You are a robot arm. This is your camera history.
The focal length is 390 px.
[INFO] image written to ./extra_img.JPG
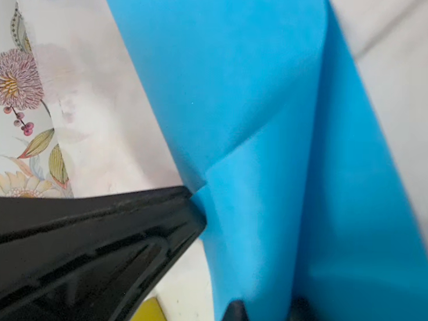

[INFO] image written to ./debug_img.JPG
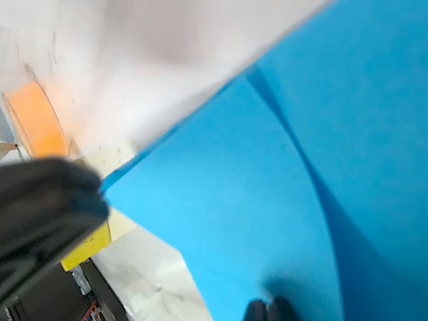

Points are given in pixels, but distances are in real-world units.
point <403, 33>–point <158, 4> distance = 0.058 metres.
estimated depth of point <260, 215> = 0.085 metres.
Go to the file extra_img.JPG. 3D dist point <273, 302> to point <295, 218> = 0.021 metres.
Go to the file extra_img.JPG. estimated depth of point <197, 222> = 0.135 metres.
